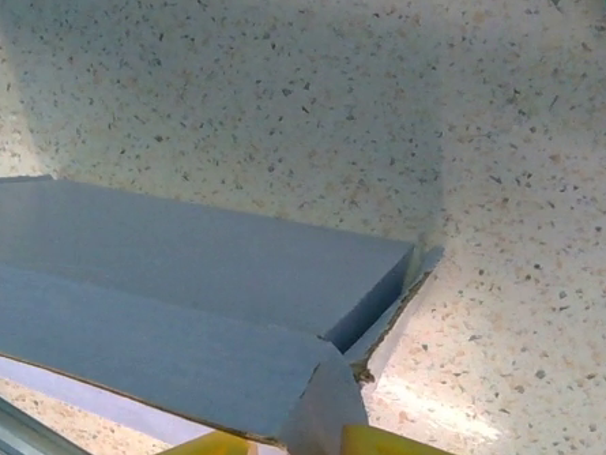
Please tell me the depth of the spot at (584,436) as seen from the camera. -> About 21.0 centimetres.
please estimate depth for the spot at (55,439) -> About 31.1 centimetres.
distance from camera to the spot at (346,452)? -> About 8.1 centimetres.
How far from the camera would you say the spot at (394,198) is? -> About 22.9 centimetres.
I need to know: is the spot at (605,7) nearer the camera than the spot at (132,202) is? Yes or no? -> Yes.
